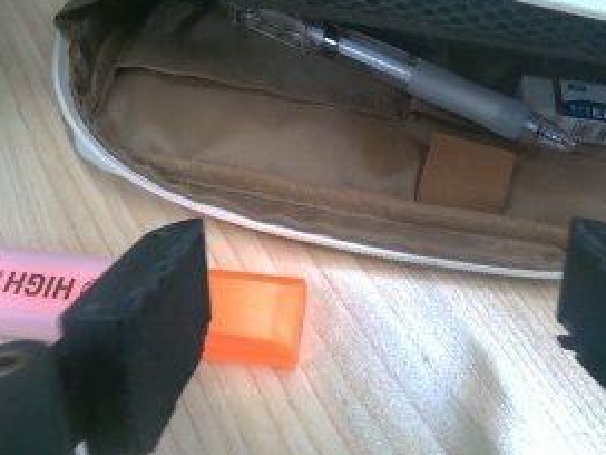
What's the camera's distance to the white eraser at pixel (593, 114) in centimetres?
14.3

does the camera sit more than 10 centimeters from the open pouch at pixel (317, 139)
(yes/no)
Yes.

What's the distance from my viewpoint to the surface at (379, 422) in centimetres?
12.5

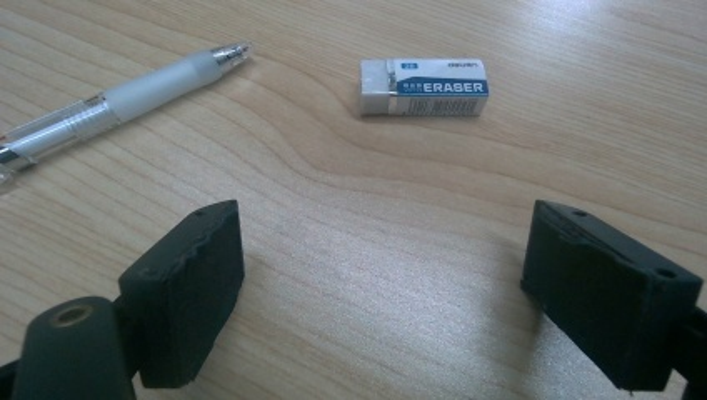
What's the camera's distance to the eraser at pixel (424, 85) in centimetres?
12.3

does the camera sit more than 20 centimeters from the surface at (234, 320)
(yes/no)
No.

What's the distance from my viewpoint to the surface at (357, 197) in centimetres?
11.7

